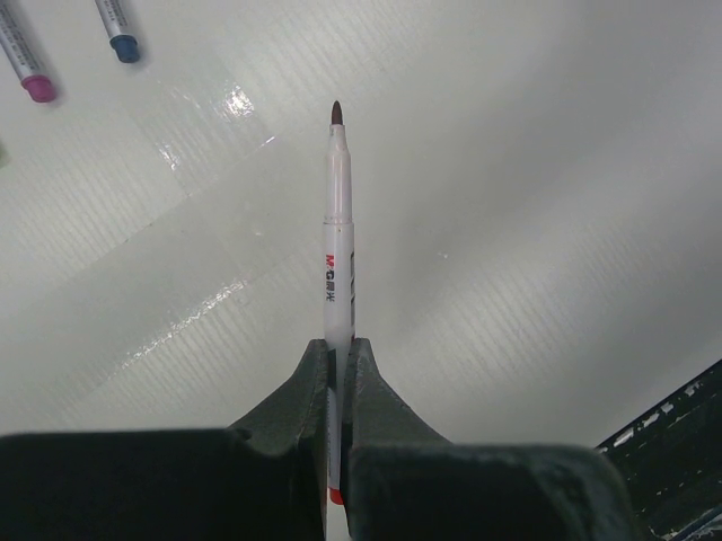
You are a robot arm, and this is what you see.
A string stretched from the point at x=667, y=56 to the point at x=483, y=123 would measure 96 mm.
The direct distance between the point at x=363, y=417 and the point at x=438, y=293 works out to 129 mm.
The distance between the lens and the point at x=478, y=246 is 207 mm.
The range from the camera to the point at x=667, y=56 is 208 mm.
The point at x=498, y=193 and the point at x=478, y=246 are 26 mm apart.
